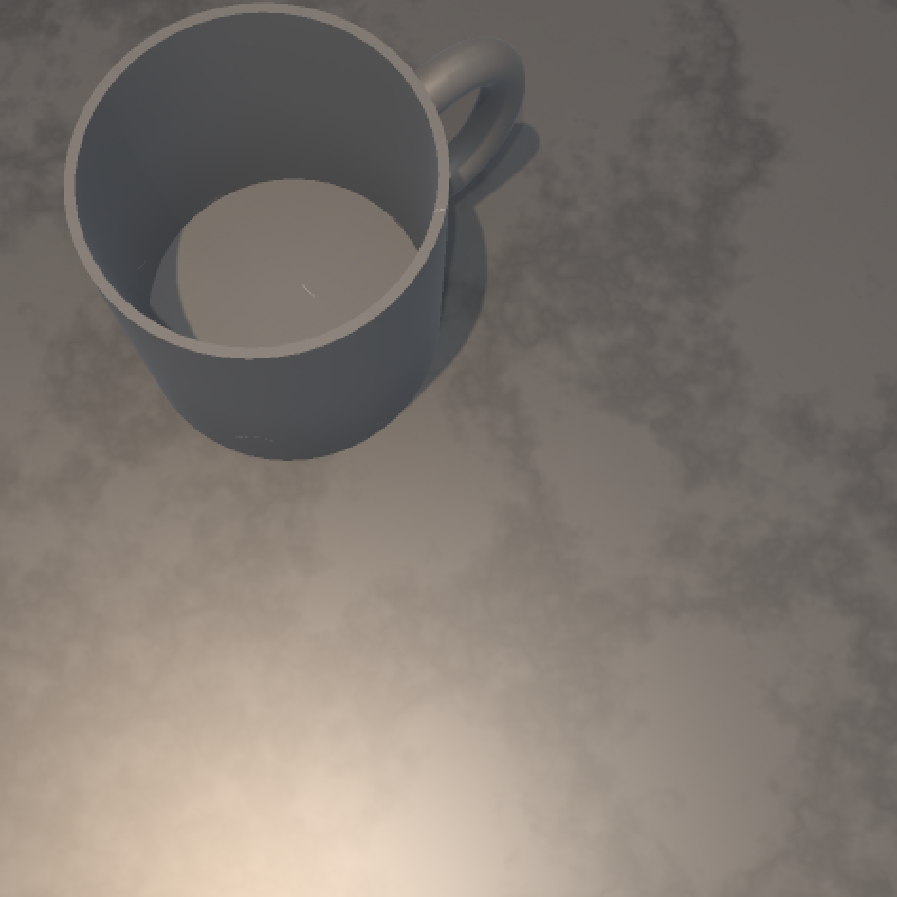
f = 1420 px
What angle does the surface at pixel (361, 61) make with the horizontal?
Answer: approx. 90°
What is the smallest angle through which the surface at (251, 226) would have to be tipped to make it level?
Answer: approx. 0°
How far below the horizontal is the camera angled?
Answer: approx. 75°
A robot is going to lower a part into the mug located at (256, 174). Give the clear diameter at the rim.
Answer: approx. 7 cm
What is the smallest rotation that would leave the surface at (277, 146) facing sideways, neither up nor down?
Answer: approx. 1°
